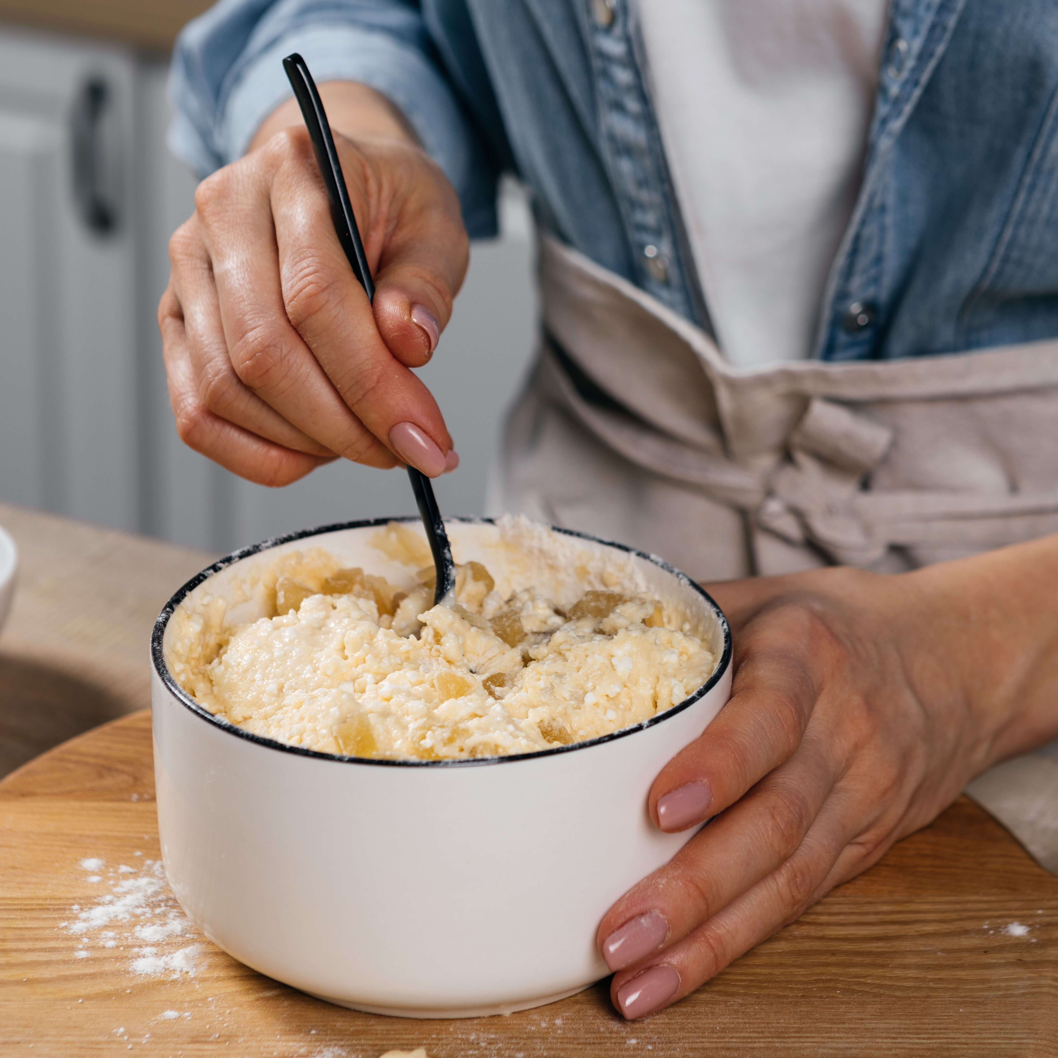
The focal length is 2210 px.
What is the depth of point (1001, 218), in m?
0.667
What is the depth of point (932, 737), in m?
0.599
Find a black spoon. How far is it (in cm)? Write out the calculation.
Position in the image: (366, 283)
Edge pixels: (295, 54), (447, 592)
Size in pixels = sqrt((447 - 295)^2 + (592 - 54)^2) = 559 px
True size ≈ 14.5 cm
Distance = focal length * true size / size in pixels = 2210 * 14.5 / 559 = 57.3 cm
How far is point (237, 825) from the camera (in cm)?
50.1
